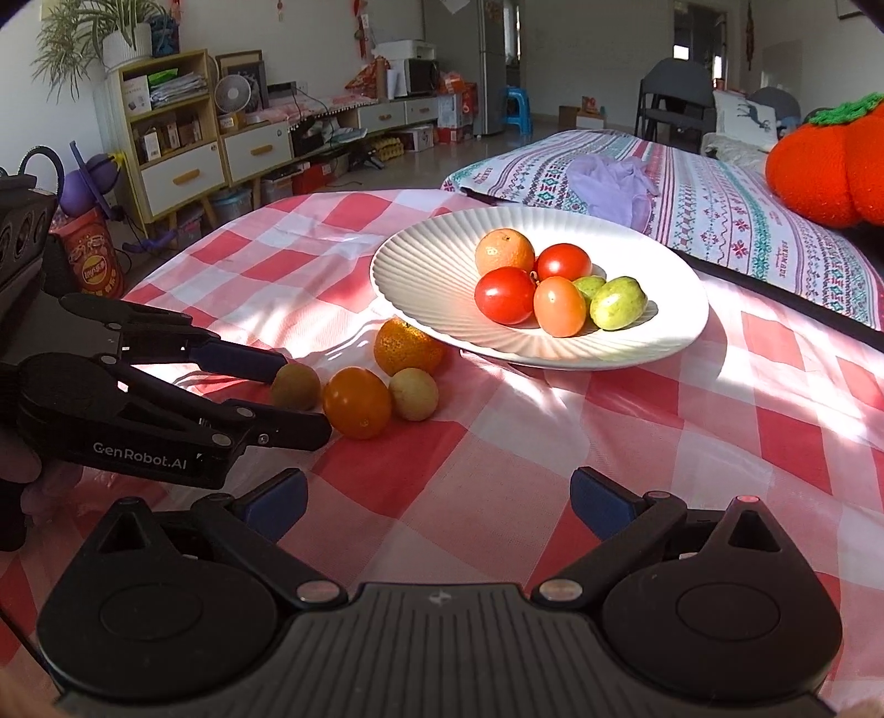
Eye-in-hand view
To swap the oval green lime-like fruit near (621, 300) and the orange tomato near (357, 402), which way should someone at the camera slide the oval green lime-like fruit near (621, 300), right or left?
left
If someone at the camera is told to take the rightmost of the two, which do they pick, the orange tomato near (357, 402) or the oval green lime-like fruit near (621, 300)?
the oval green lime-like fruit
